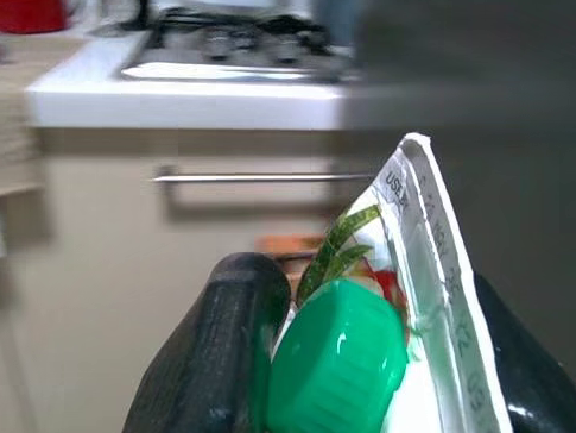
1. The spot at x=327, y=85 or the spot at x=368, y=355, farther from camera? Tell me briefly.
That would be the spot at x=327, y=85.
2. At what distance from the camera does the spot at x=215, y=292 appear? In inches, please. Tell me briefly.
It's about 3 inches away.
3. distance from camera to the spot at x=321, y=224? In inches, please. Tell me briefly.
22 inches.
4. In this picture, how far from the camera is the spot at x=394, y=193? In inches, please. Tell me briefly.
That's 4 inches.
